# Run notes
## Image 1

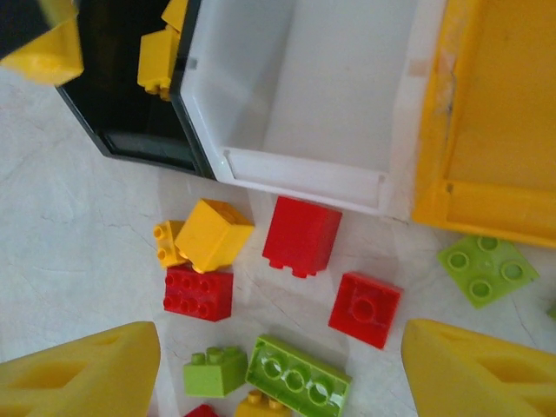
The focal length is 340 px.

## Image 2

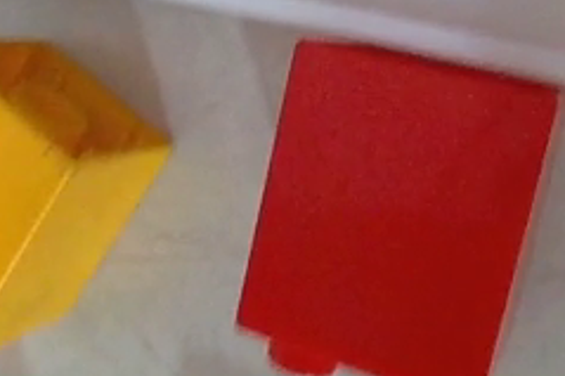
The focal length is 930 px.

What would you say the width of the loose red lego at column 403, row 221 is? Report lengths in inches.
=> The true width of the loose red lego at column 403, row 221 is 1.2 inches.
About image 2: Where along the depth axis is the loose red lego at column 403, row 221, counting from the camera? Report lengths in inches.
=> The picture puts the loose red lego at column 403, row 221 at a depth of 4.3 inches.
